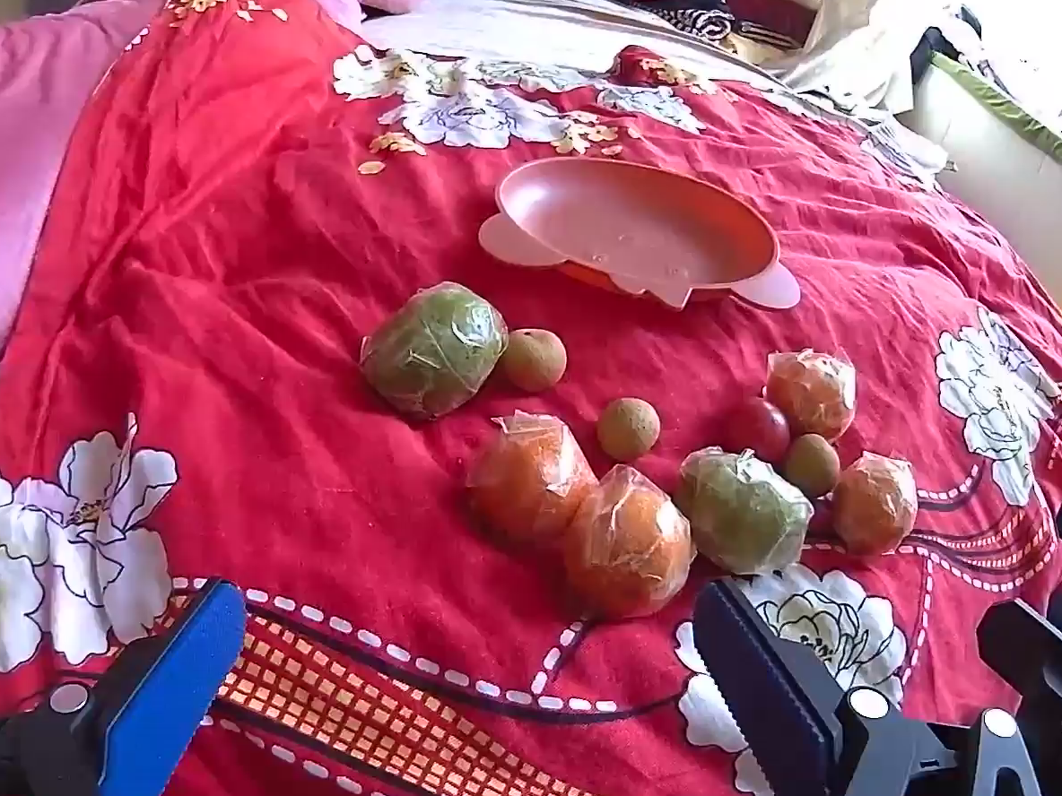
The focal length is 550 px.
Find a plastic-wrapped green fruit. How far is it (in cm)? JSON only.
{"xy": [438, 349], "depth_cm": 19.4}
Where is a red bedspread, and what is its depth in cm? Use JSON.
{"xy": [448, 790], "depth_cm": 12.7}
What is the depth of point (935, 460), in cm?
19.7
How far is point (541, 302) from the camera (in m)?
0.245
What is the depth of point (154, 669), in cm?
7.5
